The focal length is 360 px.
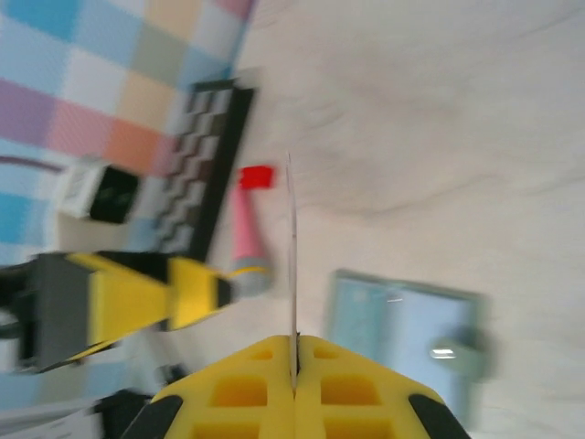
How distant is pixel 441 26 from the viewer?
13.96 inches

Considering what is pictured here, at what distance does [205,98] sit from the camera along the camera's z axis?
0.646 meters

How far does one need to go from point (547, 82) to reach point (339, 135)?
8.30 inches

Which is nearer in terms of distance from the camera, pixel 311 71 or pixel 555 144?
pixel 555 144

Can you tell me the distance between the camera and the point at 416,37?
375 mm

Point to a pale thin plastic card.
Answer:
[292,247]

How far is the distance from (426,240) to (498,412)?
14.3 centimetres

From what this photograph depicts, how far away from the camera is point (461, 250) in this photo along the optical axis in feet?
0.998

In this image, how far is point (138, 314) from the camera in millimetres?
180

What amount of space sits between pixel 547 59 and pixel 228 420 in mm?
345

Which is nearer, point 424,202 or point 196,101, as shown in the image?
point 424,202

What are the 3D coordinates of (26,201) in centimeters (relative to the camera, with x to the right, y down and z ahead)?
(-44.1, -3.2, 59.9)

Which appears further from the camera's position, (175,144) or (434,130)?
(175,144)

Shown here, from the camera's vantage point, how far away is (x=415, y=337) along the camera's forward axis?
1.018ft

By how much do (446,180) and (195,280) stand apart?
236 millimetres

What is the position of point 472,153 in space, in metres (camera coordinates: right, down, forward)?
(0.160, -0.059, 0.311)

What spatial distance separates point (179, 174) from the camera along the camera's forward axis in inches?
26.52

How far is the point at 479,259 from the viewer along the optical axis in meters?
0.292
